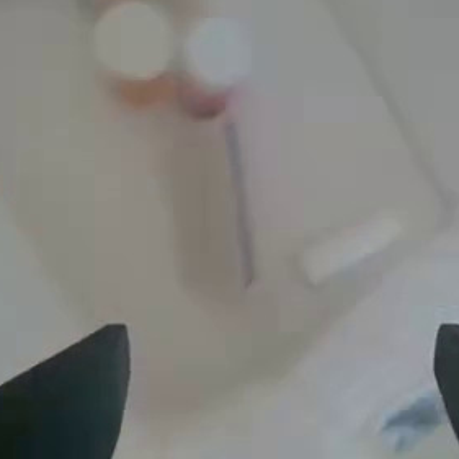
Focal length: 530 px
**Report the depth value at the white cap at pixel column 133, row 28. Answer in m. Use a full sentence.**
From the lens, the white cap at pixel column 133, row 28 is about 0.315 m away.

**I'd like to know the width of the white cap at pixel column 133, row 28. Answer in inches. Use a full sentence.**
To fit around the white cap at pixel column 133, row 28, the fingers should spread 1.8 in.

